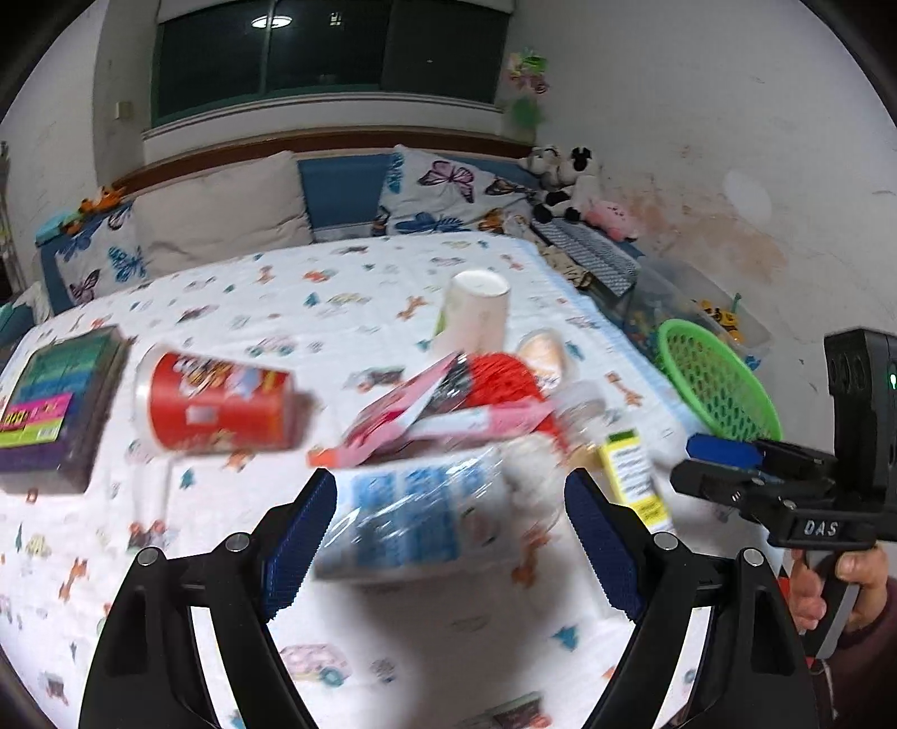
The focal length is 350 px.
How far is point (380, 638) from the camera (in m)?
0.158
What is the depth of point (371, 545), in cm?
15.8
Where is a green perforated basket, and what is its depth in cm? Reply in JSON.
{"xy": [717, 386], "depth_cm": 47.3}
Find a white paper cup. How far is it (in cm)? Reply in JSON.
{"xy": [471, 322], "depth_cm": 29.0}
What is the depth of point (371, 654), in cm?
15.0
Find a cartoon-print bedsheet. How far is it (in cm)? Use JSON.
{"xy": [490, 649], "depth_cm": 16.0}
